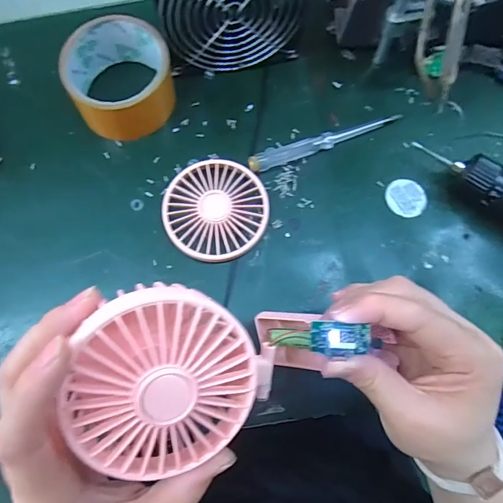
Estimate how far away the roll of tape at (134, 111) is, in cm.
32.7
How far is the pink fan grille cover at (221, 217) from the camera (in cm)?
31.9
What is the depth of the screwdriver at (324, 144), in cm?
32.5
